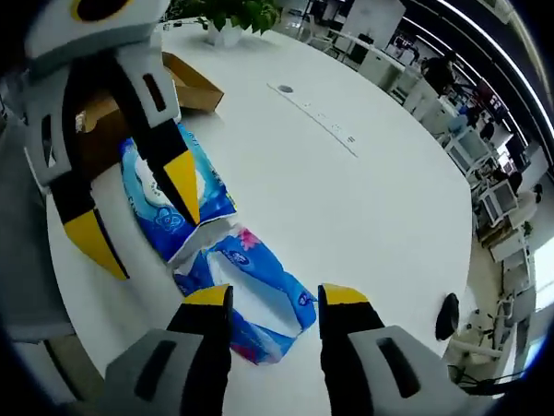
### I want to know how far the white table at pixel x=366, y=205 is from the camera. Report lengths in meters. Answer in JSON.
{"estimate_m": 0.307}

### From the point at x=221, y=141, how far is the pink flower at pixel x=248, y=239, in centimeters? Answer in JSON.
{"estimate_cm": 18.4}

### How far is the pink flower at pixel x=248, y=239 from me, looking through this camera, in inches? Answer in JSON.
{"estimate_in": 7.7}

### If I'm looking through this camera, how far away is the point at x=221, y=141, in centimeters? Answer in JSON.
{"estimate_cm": 29.7}

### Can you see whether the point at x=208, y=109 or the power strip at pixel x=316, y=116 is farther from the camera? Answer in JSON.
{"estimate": "power strip at pixel x=316, y=116"}

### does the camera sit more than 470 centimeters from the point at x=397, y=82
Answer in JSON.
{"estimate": false}

